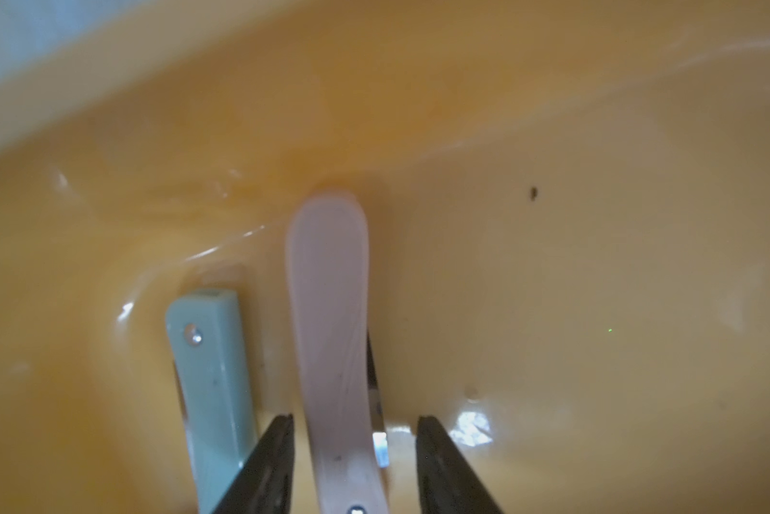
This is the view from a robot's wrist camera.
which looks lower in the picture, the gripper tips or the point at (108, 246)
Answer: the gripper tips
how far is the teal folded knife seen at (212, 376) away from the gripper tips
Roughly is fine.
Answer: roughly 0.04 m
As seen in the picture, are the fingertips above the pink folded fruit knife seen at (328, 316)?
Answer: no
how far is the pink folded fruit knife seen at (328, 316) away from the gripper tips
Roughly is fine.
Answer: roughly 0.03 m
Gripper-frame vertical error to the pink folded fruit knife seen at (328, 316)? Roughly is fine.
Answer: 0.03 m up
